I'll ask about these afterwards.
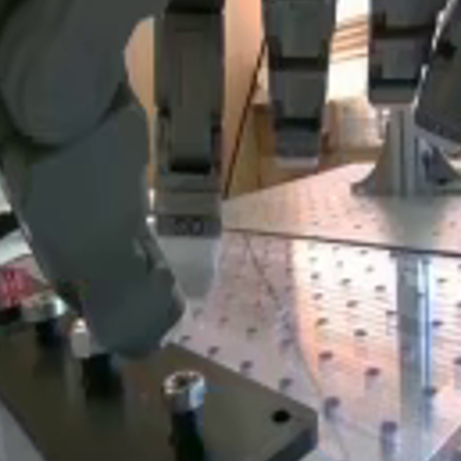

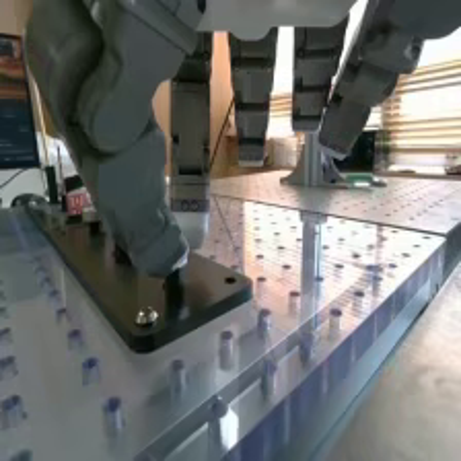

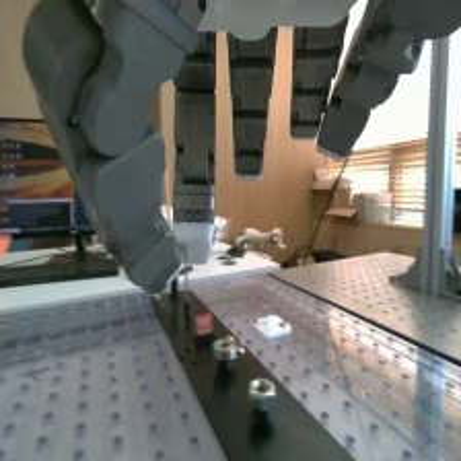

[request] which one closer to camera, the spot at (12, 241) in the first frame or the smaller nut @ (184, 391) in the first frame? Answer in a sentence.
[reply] Of the spot at (12, 241) in the first frame and the smaller nut @ (184, 391) in the first frame, nearest the camera position is the smaller nut @ (184, 391) in the first frame.
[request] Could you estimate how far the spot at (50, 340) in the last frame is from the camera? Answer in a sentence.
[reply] The spot at (50, 340) in the last frame sits 340 millimetres from the camera.
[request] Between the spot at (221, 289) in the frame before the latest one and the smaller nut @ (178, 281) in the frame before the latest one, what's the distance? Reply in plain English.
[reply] Straight-line distance, the spot at (221, 289) in the frame before the latest one to the smaller nut @ (178, 281) in the frame before the latest one: 23 millimetres.
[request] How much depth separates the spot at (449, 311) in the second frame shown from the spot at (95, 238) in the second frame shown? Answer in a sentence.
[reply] The depth gap between the spot at (449, 311) in the second frame shown and the farther spot at (95, 238) in the second frame shown is 147 millimetres.
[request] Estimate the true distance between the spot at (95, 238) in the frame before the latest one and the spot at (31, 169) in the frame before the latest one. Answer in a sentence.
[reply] The Euclidean distance from the spot at (95, 238) in the frame before the latest one to the spot at (31, 169) in the frame before the latest one measures 940 millimetres.
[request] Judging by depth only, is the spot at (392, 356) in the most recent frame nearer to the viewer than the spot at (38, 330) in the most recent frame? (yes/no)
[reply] yes
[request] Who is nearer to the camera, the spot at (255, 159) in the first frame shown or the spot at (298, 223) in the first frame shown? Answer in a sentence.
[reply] Measured from the camera, the closer of the spot at (255, 159) in the first frame shown and the spot at (298, 223) in the first frame shown is the spot at (298, 223) in the first frame shown.
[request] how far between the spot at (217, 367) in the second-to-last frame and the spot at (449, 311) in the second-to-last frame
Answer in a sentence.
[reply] In the real scene, the spot at (217, 367) in the second-to-last frame and the spot at (449, 311) in the second-to-last frame are separated by 79 millimetres, point to point.
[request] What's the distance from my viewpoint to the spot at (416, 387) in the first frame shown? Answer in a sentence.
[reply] The spot at (416, 387) in the first frame shown appears at a camera distance of 171 millimetres.
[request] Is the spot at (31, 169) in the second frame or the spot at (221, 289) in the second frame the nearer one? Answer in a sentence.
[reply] Of the spot at (31, 169) in the second frame and the spot at (221, 289) in the second frame, nearest the camera position is the spot at (221, 289) in the second frame.
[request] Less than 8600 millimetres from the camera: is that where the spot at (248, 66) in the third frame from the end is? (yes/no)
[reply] yes
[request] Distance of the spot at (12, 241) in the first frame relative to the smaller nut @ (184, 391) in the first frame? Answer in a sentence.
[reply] The actual distance between the smaller nut @ (184, 391) in the first frame and the spot at (12, 241) in the first frame is close to 1009 millimetres.
